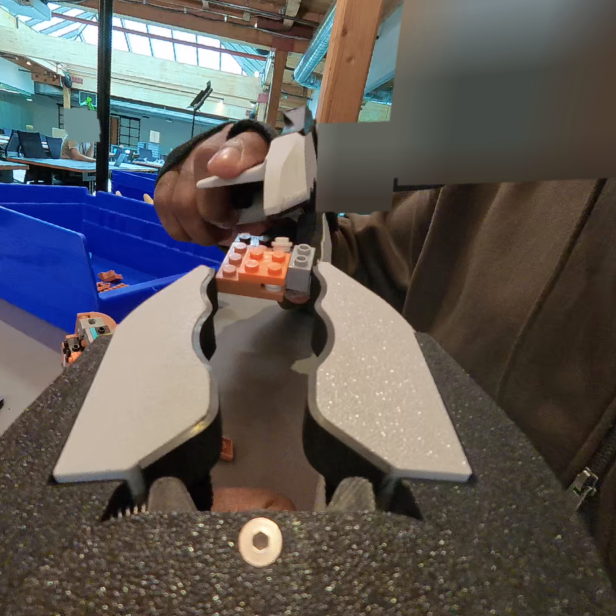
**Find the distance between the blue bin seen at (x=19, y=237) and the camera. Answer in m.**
0.298 metres.

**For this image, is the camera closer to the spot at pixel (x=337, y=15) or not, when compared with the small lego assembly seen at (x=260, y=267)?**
No.

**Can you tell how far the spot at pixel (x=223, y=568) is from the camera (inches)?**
1.9 inches.

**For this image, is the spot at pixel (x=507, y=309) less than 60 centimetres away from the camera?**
Yes.

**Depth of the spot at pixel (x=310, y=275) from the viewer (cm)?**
12.6 centimetres.

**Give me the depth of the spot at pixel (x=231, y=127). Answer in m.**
0.206 metres.

